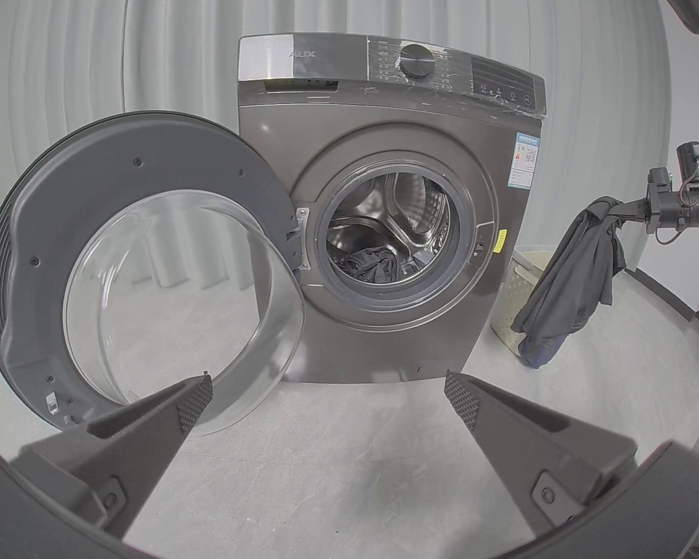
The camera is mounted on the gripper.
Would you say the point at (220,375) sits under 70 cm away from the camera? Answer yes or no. yes
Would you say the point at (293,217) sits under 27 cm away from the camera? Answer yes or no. no
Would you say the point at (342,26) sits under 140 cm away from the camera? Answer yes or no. yes
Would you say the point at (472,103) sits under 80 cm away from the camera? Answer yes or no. yes
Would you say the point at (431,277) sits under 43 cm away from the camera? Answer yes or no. no
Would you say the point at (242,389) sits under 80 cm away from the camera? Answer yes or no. yes
